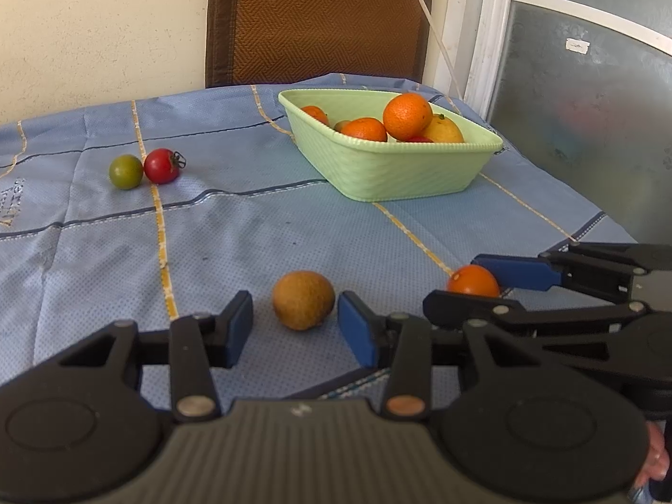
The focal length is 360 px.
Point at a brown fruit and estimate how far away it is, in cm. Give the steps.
Pixel: (303, 299)
Edges: (303, 270), (303, 331)
Size in the image = 331 − 270 = 61 px
True size ≈ 2.7 cm
Distance from the camera = focal length × true size ÷ size in the image = 360 × 2.7 ÷ 61 = 15.9 cm
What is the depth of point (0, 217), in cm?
20.2
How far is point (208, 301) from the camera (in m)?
0.17
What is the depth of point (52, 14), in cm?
30.1
